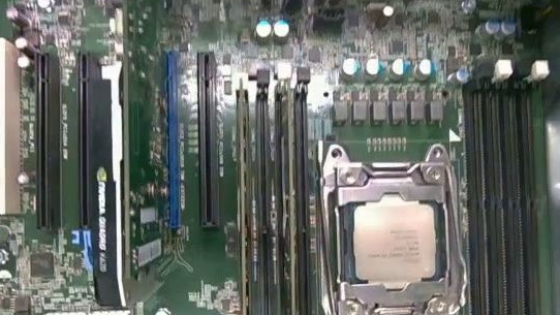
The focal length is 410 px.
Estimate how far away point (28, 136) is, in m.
0.21
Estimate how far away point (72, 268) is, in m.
0.21
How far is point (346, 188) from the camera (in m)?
0.21
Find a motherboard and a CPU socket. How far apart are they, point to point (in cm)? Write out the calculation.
Motherboard: at (195, 167), depth ≈ 21.6 cm
CPU socket: at (393, 263), depth ≈ 21.3 cm
Difference in the image plane ≈ 11.5 cm
Depth difference = 21.6 - 21.3 = 0.3 cm
Total distance = √(difference in the image plane² + depth difference²) = √(11.5² + 0.3²) = 11.5 cm
